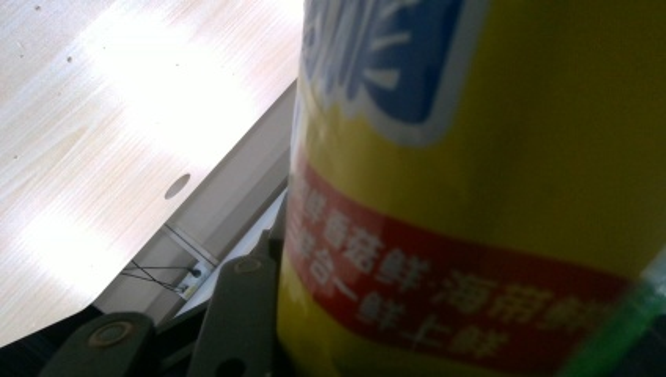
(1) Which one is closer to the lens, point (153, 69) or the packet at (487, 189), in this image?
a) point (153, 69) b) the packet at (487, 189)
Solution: b)
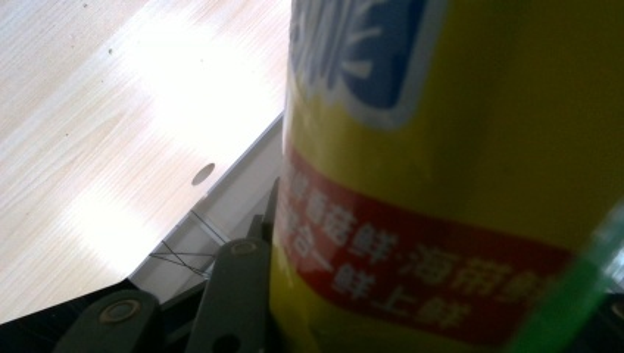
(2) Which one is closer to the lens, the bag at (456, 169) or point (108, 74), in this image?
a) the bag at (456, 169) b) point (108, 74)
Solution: a)
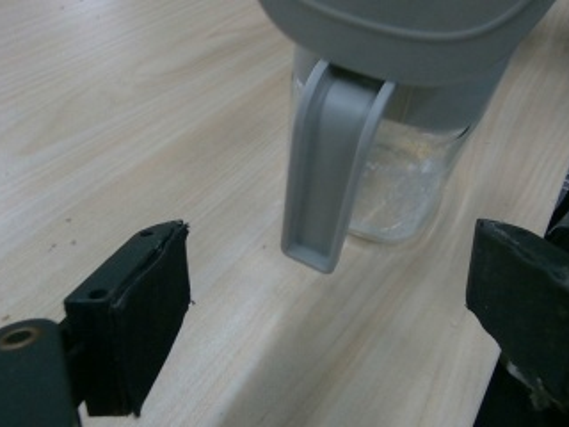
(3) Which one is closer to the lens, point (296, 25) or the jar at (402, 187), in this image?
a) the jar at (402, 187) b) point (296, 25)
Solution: b)
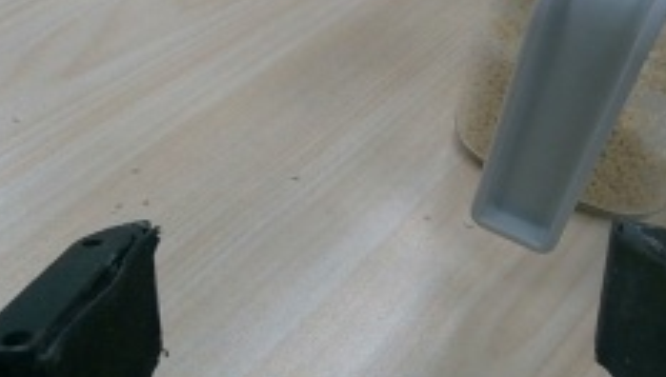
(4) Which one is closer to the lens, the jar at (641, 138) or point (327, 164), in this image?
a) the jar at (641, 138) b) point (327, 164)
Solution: a)
